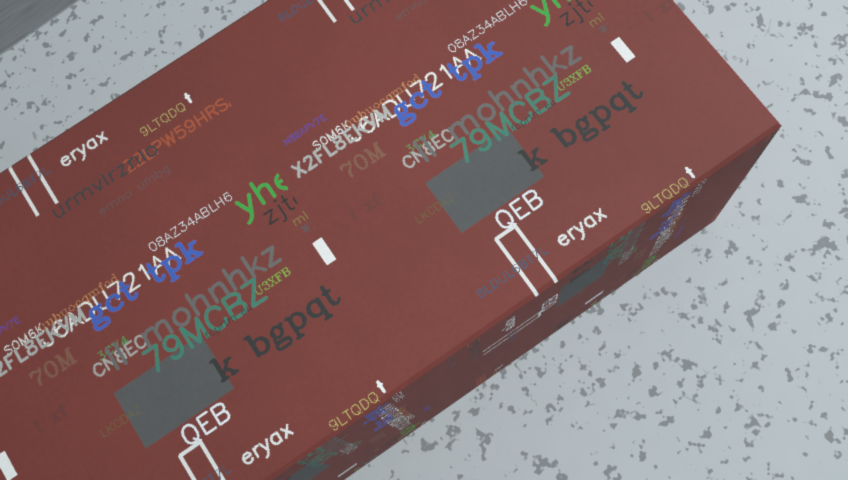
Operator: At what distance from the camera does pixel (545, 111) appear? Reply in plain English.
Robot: About 7.6 inches.
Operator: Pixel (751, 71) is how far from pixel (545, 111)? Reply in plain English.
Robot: ~3.7 inches
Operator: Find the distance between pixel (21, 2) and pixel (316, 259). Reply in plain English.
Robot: roughly 47.1 inches
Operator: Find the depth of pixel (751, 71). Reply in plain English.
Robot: The camera is 10.3 inches from pixel (751, 71).
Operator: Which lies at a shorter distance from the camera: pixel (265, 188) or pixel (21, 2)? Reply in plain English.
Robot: Closer: pixel (265, 188)
